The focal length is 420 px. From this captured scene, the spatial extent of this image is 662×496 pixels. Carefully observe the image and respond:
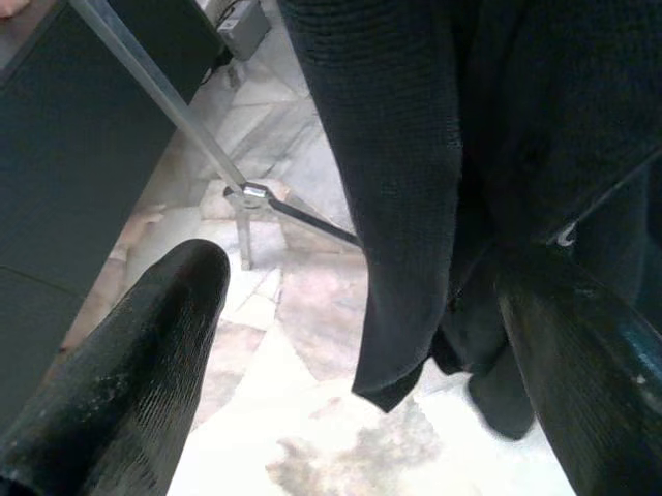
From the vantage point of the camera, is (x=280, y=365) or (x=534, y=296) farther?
(x=280, y=365)

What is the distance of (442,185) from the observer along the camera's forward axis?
0.083 meters

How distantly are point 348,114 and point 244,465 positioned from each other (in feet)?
2.609

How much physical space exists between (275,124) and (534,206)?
3.552ft

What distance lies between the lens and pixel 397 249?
0.323 feet

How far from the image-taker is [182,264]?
0.083m

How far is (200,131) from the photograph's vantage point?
53.4 cm

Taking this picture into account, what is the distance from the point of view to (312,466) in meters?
0.696

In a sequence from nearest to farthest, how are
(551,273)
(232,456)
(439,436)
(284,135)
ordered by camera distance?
1. (551,273)
2. (439,436)
3. (232,456)
4. (284,135)

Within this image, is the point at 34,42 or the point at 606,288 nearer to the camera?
the point at 606,288

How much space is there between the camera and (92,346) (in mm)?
62

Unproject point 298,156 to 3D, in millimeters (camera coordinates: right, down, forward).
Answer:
(-86, -231, 1021)

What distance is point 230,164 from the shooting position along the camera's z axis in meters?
0.610

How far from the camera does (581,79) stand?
6.8 centimetres

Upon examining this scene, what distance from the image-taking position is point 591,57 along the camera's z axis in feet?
0.214

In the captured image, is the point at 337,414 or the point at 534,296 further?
the point at 337,414

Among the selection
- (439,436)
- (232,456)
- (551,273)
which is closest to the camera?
(551,273)

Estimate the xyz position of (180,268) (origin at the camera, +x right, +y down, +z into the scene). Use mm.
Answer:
(-30, 3, 81)

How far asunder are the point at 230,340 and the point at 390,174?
83.5cm

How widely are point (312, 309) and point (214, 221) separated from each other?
1.214ft

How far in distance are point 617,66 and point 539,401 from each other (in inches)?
2.35

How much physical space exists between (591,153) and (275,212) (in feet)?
2.010

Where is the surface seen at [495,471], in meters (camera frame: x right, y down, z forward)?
(0.236, 0.322, 0.606)
